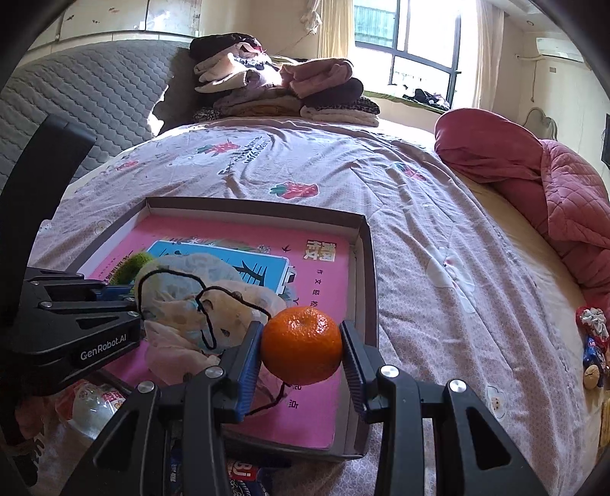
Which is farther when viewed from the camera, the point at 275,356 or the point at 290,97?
the point at 290,97

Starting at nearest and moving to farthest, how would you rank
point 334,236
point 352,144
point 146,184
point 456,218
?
1. point 334,236
2. point 456,218
3. point 146,184
4. point 352,144

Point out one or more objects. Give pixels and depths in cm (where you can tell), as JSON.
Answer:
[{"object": "shallow grey box", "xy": [368, 267], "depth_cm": 19.4}, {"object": "orange tangerine", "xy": [300, 345], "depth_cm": 9.5}, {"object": "dark cord", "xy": [200, 306]}, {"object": "pink book", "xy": [305, 411], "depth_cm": 12.1}, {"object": "red quilt", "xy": [534, 176]}, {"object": "pink strawberry-print sheet", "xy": [419, 228], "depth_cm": 27.8}]

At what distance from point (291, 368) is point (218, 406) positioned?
3.9cm

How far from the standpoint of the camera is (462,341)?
0.496ft

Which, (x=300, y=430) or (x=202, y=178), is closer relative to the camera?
(x=300, y=430)

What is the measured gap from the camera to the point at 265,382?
110 millimetres

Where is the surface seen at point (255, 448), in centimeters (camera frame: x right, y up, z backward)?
(-2.2, -8.6, -8.5)

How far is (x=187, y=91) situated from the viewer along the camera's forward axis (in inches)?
34.81

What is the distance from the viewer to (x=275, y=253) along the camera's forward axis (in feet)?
0.77

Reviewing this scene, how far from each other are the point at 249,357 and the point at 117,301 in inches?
3.97

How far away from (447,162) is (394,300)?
631 mm

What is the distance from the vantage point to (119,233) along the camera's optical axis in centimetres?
23.5

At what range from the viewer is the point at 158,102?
2.450 feet

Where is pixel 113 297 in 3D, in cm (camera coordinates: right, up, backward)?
(-13.4, -2.2, -12.5)

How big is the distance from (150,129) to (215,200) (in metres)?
0.93

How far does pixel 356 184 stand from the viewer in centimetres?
37.5

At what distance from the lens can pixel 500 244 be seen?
9.79 inches
